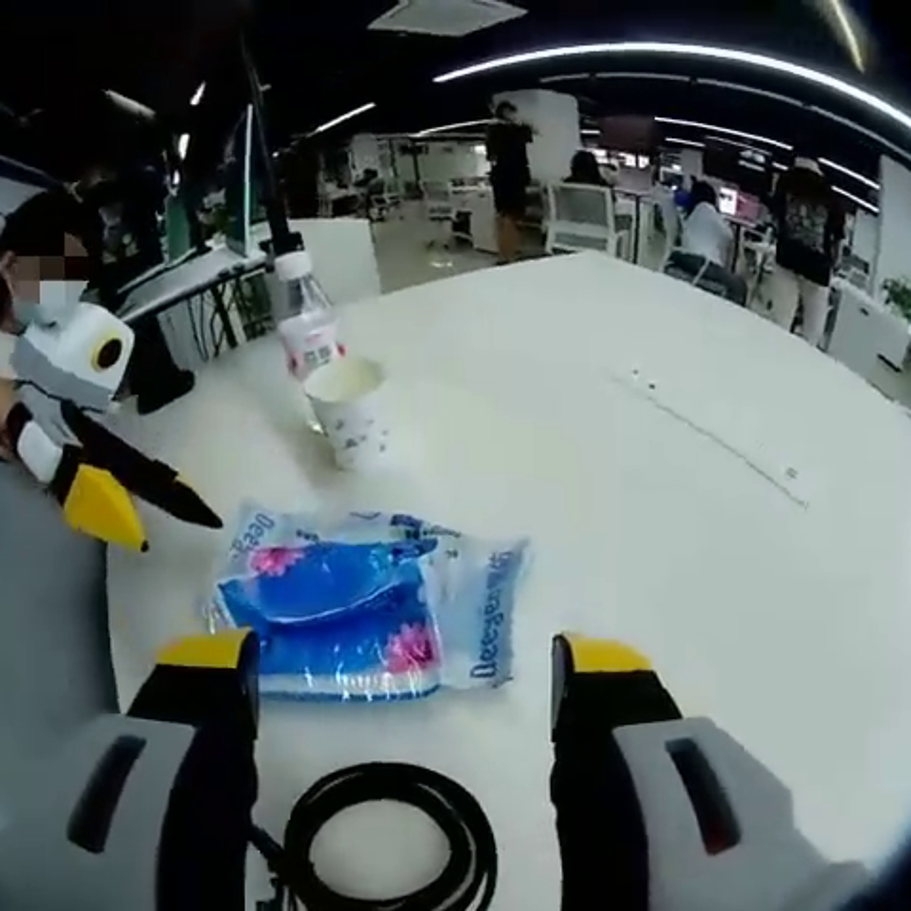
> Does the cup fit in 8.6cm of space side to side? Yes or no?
Yes.
